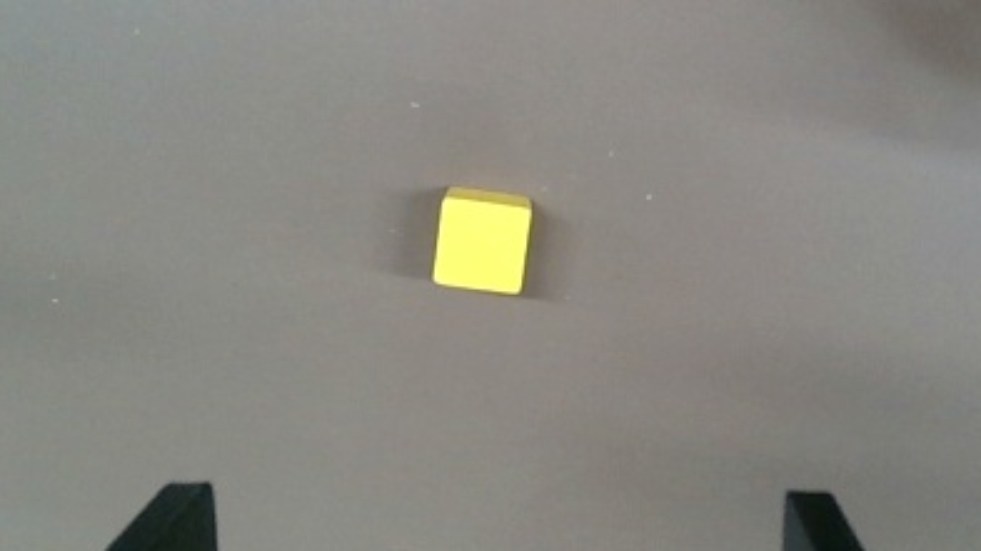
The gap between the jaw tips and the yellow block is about 378 millimetres.
